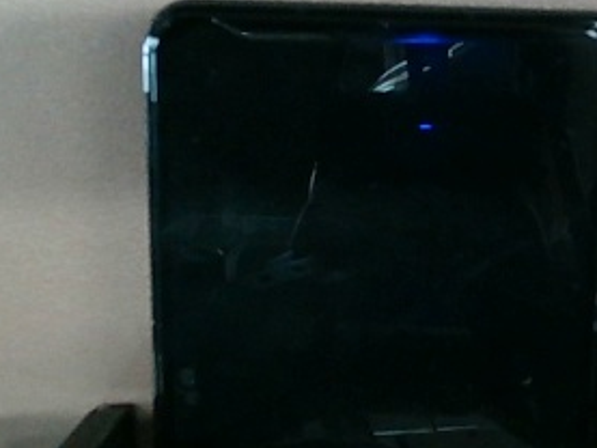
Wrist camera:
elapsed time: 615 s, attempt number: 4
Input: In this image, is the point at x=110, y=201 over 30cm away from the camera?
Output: No.
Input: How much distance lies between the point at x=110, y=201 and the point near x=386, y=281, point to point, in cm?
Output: approx 4.8cm
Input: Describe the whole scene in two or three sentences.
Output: A large, glossy black object with rounded corners fills most of the view, with faint reflections and small blue glints on it. A plain pale beige or greyish surface is visible to its left. A small dark shape pokes in at the bottom left corner.
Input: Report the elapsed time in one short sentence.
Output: The elapsed time is 615 s.
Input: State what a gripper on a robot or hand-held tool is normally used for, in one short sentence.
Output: It is used for grasping and holding objects.
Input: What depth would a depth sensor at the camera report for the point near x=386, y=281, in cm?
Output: 12.9cm.
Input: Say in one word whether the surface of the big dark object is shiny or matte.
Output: Shiny
